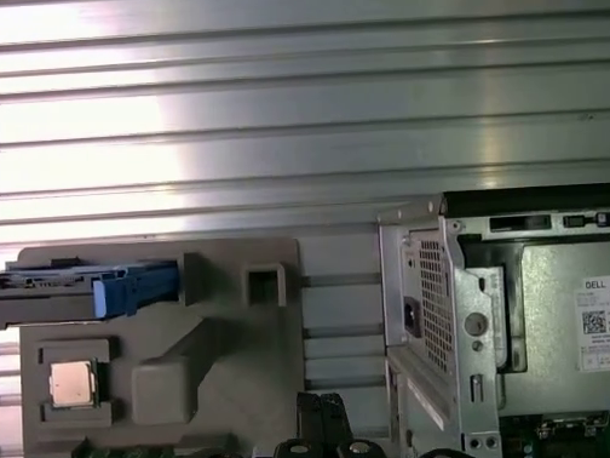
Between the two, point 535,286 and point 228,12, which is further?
point 228,12

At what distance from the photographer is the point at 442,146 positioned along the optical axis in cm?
37.7

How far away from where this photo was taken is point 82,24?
37.4 centimetres

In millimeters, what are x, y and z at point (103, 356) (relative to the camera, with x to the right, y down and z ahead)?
(-150, 95, 351)

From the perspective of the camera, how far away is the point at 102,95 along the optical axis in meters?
0.37

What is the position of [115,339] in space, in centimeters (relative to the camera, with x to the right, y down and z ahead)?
(-14.5, 8.5, 36.1)

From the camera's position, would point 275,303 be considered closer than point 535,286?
No

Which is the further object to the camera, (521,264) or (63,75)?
(63,75)

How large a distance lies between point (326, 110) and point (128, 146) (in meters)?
0.16

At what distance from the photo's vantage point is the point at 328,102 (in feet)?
1.24

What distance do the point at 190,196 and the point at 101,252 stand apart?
81mm

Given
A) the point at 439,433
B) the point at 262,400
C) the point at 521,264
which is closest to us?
the point at 521,264

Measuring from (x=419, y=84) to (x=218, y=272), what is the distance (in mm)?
215

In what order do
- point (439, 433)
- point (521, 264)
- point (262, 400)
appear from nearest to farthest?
point (521, 264), point (439, 433), point (262, 400)

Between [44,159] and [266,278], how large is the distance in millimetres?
202

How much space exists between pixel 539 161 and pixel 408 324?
168 millimetres

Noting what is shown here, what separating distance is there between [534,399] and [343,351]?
174 millimetres

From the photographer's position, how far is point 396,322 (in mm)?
360

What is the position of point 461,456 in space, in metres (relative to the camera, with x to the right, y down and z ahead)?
(0.036, 0.052, 0.111)

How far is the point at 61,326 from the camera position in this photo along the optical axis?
0.36 m

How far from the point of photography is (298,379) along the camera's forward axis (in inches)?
14.44

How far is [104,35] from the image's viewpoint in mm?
375

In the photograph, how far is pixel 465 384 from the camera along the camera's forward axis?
7.92 inches
